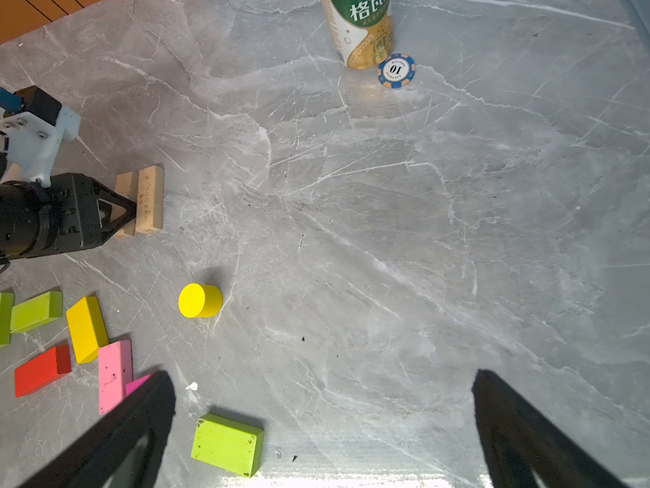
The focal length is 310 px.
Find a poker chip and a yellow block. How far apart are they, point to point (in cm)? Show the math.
Poker chip: pixel (397, 70), depth ≈ 33.1 cm
Yellow block: pixel (89, 337), depth ≈ 33.4 cm
Offset across the image ≈ 43.2 cm
Depth offset = 33.4 - 33.1 = 0.3 cm
Straight-line distance = sqrt(offset across the image^2 + depth offset^2) = sqrt(43.2^2 + 0.3^2) = 43.2 cm
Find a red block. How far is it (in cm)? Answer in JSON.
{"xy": [47, 366], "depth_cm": 33.8}
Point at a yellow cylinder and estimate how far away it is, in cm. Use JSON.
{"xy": [201, 299], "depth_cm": 29.1}
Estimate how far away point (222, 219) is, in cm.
34.4
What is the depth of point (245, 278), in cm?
31.8
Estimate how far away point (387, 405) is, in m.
0.252
